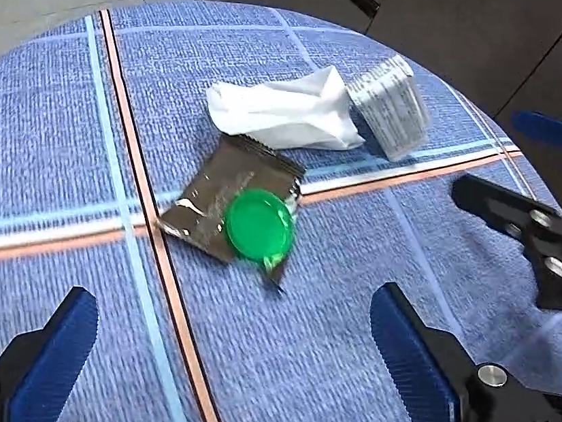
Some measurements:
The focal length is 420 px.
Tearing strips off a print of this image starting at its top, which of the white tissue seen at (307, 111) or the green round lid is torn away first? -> The white tissue
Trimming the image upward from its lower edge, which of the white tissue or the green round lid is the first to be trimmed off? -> The green round lid
